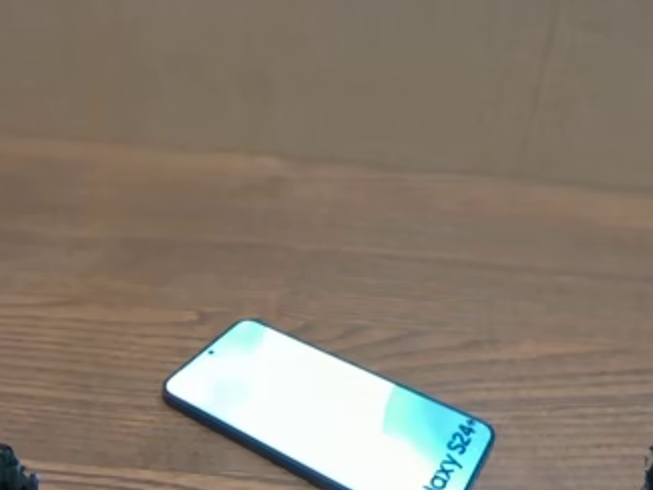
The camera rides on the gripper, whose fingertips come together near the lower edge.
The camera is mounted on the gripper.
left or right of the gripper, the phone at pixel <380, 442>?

right

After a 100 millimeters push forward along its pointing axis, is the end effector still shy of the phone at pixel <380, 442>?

yes

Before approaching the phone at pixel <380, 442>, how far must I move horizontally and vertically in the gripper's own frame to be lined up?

17 millimeters right, 146 millimeters down

